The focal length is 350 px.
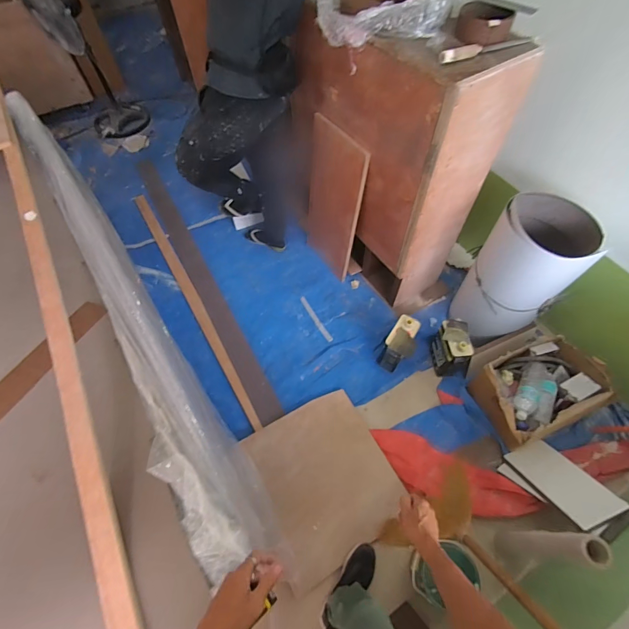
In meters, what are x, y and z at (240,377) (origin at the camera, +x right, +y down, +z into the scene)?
(-0.344, 0.295, 1.616)

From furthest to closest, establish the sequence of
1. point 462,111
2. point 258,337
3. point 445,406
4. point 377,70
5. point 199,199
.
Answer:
point 199,199 → point 258,337 → point 445,406 → point 377,70 → point 462,111

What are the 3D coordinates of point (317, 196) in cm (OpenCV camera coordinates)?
(1.5, -59.4, 173.7)

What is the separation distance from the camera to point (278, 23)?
3.904 ft

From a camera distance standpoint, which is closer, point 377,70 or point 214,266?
point 377,70

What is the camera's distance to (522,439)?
1266 mm

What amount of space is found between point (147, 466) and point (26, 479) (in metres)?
0.322

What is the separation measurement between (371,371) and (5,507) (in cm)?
125.7

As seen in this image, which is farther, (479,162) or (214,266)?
(214,266)

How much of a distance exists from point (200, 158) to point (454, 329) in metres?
1.277

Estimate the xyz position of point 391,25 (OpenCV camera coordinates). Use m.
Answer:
(0.218, -0.826, 0.989)

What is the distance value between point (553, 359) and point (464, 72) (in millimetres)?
1146

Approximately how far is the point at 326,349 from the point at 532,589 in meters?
1.144

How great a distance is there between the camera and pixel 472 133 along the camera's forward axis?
106.3cm

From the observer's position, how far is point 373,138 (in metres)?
1.246

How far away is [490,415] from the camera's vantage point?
1.420m

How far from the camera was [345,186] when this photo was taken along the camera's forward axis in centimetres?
148.2

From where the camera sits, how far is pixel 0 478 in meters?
0.839

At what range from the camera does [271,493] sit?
1.324 m

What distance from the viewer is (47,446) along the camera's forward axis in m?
0.873

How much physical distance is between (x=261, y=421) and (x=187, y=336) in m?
0.586

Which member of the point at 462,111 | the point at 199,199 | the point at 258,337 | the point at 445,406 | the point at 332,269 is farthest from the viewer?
the point at 199,199
